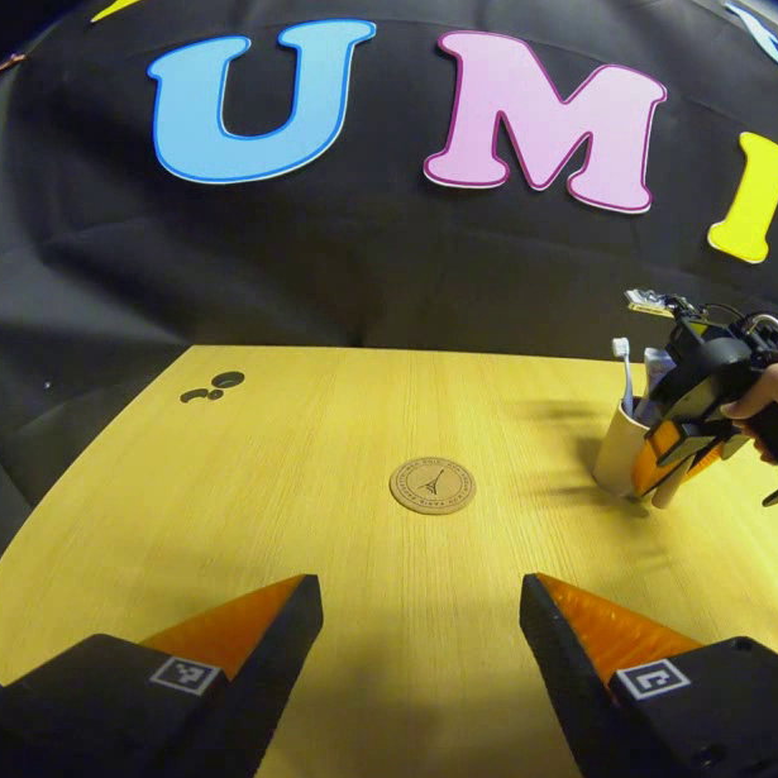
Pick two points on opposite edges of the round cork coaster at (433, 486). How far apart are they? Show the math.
Actual size ~ 8.9 cm
Opposite edges: (390, 486), (473, 486)
Apparent size = 473 - 390 = 83 px
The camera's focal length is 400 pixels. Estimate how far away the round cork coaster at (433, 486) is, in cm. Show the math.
Distance from the camera = focal length * actual size / apparent size = 400 * 8.9 / 83 = 42.9 cm
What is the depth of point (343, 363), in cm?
63.3
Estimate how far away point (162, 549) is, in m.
0.295
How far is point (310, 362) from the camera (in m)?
0.630
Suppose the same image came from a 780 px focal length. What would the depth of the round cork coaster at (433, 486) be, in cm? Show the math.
Distance from the camera = focal length * actual size / apparent size = 780 * 8.9 / 83 = 83.6 cm
